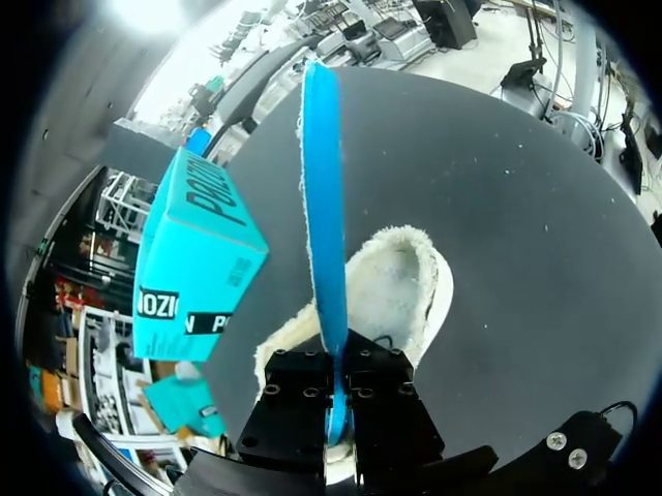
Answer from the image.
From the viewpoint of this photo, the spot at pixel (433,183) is 19.1 cm away.
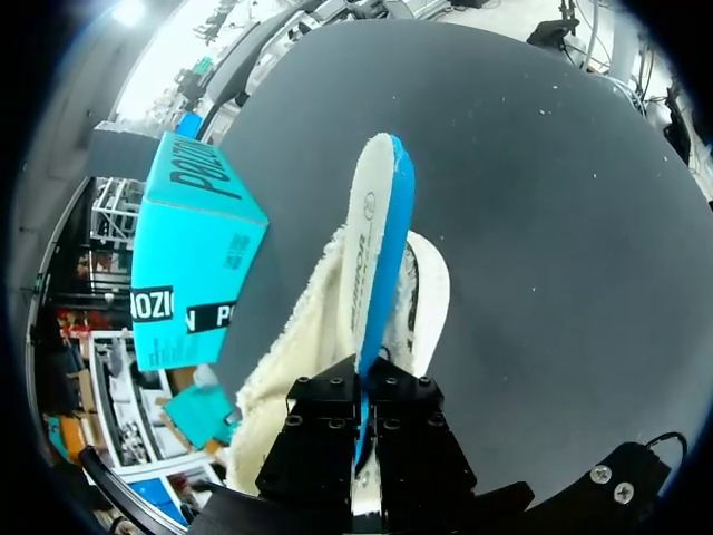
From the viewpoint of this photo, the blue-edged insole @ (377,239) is 8.7 cm away.
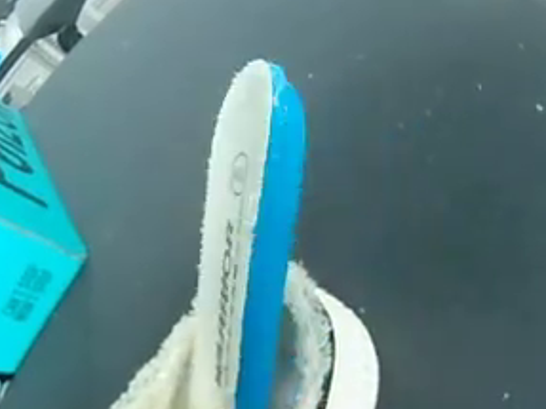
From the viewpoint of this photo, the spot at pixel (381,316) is 16.3 cm away.
